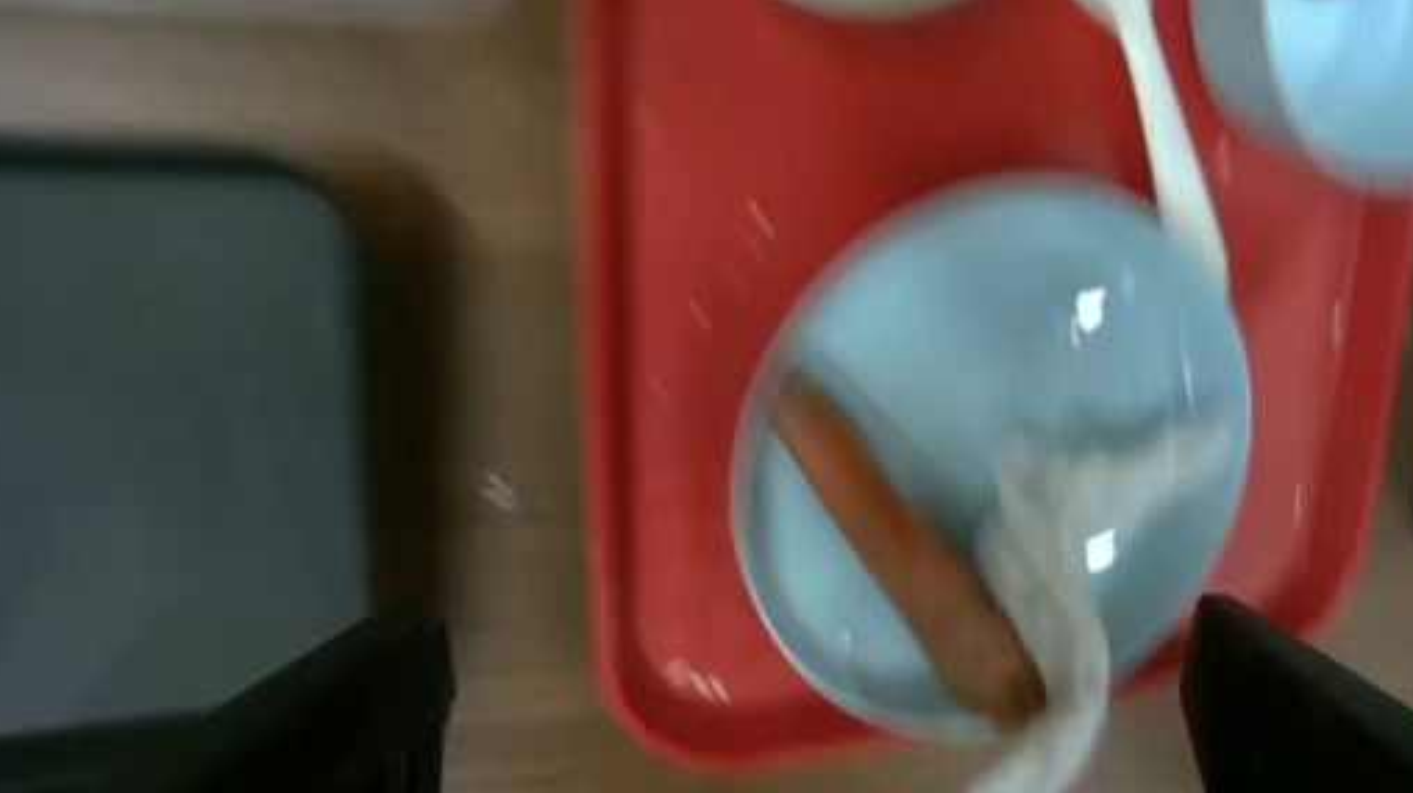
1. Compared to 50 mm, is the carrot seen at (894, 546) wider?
no
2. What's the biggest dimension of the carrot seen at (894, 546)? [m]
0.130 m
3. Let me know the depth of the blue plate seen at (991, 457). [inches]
12.1 in
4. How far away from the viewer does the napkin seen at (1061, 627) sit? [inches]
11.1 in
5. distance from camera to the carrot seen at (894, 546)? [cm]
28.0 cm
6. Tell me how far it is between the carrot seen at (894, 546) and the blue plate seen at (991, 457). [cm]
5.1 cm
